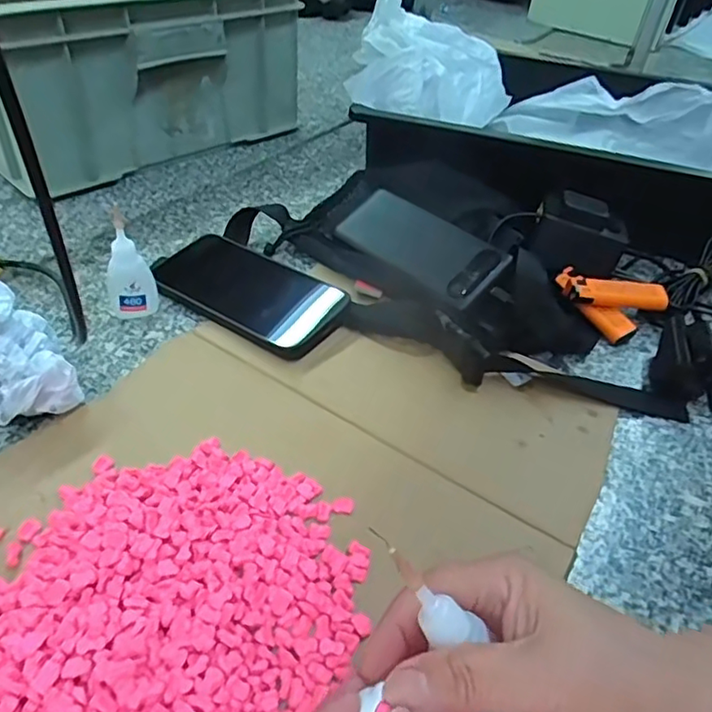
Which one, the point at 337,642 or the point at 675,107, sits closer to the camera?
the point at 337,642

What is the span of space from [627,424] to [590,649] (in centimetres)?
24.2

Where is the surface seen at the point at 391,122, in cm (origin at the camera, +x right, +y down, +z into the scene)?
(3.5, -22.9, 57.9)

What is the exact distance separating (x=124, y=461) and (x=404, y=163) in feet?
1.302

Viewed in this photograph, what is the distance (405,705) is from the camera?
0.668ft

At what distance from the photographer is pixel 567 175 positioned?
54.6 centimetres

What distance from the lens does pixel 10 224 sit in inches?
21.77

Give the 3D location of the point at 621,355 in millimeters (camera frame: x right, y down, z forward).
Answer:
(214, 0, 476)

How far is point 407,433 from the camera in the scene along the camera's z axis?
1.276 feet

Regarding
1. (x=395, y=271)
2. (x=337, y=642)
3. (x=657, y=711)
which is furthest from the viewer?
(x=395, y=271)

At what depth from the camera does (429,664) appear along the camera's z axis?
210 millimetres

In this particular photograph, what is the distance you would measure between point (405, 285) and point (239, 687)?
32.5 centimetres

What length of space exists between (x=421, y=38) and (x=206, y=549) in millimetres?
636

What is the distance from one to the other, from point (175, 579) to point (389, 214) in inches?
14.37

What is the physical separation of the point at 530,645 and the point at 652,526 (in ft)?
0.610

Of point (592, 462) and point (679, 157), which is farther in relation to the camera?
point (679, 157)

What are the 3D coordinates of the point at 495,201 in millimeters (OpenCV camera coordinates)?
(137, -151, 580)

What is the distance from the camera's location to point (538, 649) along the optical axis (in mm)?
209

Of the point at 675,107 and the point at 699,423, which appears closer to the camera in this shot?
the point at 699,423

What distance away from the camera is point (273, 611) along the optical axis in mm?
286

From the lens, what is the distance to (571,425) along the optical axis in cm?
40.9

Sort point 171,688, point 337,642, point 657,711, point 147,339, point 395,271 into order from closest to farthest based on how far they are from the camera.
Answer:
point 657,711, point 171,688, point 337,642, point 147,339, point 395,271

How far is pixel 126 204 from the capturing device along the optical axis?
597 mm
